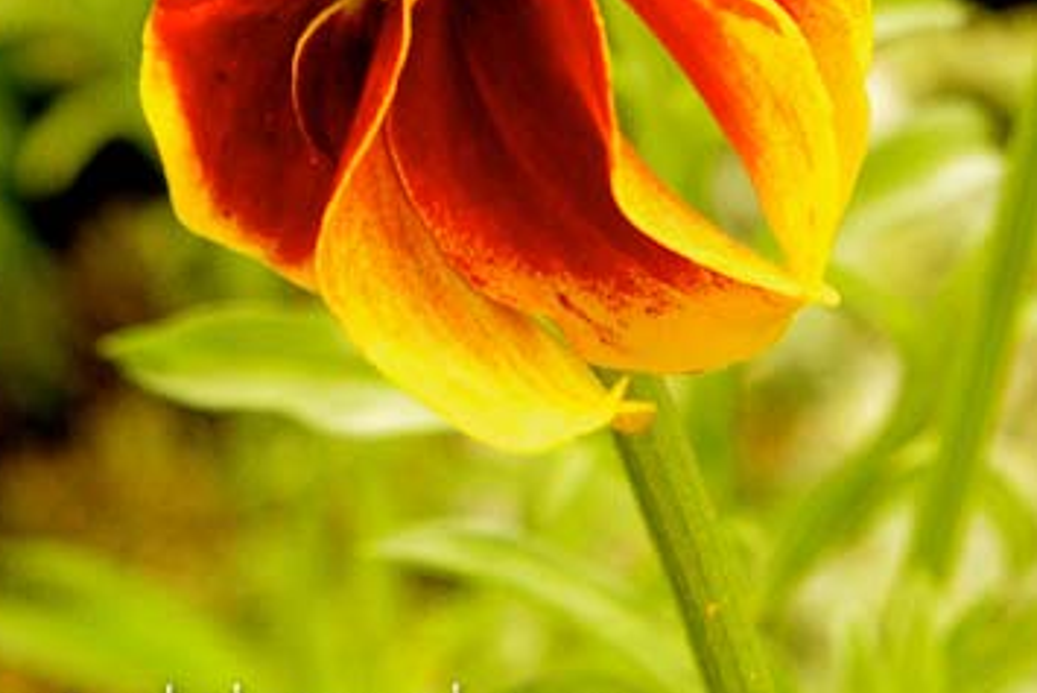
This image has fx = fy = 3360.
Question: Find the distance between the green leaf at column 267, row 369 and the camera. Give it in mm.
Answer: Maybe 153 mm.

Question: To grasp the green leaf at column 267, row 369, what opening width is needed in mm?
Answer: The green leaf at column 267, row 369: about 5 mm.

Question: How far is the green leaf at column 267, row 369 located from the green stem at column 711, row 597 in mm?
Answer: They're about 36 mm apart.

